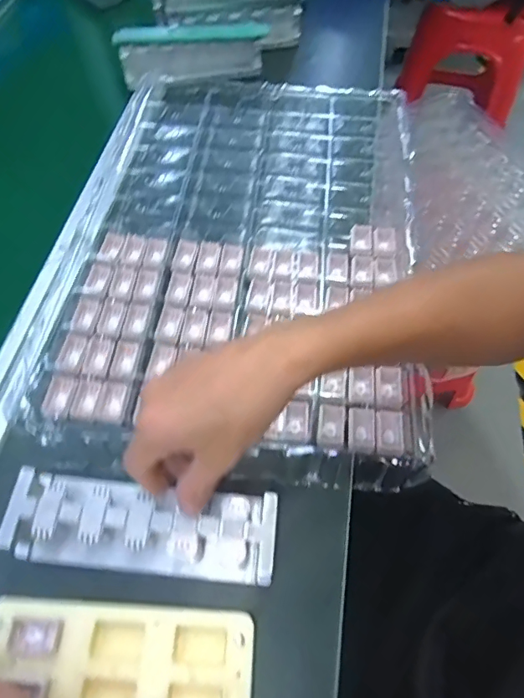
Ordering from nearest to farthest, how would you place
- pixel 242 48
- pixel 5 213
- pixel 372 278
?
pixel 372 278 → pixel 242 48 → pixel 5 213

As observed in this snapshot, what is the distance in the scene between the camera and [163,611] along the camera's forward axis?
0.323 meters

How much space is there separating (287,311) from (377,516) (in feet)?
0.827

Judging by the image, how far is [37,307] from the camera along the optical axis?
0.464 meters

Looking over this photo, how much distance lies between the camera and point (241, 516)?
325 millimetres

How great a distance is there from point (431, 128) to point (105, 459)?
86.8cm

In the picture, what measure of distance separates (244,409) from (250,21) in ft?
2.138

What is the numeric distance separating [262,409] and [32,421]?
21.2 centimetres

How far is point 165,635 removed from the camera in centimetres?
31.3

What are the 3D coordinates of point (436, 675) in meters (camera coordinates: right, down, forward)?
(0.131, 0.246, 0.357)

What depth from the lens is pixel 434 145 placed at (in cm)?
87.7

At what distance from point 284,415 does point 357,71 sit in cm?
87.1

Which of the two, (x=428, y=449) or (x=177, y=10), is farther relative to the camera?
(x=177, y=10)

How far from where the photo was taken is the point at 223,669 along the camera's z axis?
30.5cm

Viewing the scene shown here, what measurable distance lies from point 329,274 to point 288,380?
0.745ft

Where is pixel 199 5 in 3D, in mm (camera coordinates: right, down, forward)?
(-89, -488, 659)

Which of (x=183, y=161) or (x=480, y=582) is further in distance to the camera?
(x=183, y=161)

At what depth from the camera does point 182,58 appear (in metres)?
0.643

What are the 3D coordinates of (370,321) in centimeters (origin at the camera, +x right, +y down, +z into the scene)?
(6.4, -1.6, 27.8)

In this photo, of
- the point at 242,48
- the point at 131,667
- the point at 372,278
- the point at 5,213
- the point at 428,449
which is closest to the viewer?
the point at 131,667

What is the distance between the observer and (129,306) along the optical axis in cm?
45.4

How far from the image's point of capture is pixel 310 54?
0.965 metres

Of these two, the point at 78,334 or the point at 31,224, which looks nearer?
the point at 78,334
